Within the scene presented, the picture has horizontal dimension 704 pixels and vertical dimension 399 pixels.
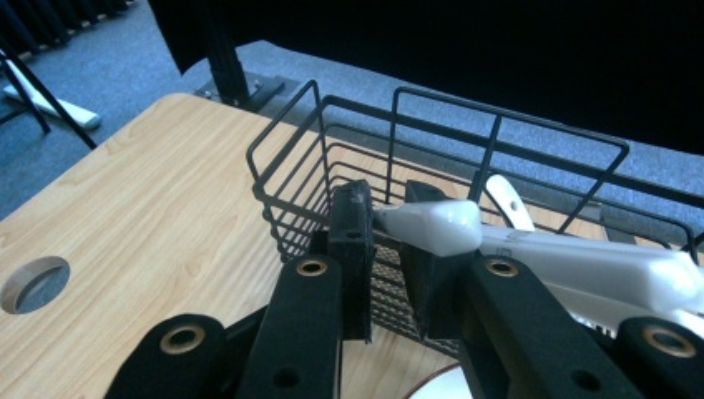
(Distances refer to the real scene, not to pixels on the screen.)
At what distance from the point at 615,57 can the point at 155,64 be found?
5.665 ft

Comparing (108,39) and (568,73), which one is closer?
(568,73)

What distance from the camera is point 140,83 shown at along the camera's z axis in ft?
5.01

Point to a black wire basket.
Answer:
[357, 158]

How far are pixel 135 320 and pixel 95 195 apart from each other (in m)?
0.15

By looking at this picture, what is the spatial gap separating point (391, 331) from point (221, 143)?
0.26 meters

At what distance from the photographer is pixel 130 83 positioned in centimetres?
152.7

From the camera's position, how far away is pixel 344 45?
122.7 cm

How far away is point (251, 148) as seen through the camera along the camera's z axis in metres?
0.17

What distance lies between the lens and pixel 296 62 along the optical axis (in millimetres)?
1623

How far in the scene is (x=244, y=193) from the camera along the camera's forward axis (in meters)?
0.34

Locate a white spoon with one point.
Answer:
(435, 226)

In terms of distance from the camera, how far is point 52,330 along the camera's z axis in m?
0.26

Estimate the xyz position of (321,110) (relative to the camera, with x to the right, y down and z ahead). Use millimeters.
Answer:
(-18, -52, 210)

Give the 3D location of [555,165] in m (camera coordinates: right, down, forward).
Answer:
(0.102, -0.018, 0.180)

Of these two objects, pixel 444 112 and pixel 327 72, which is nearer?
pixel 444 112

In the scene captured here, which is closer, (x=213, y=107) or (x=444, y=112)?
(x=213, y=107)

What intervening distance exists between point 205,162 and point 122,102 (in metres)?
1.39

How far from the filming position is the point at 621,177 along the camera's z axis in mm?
172
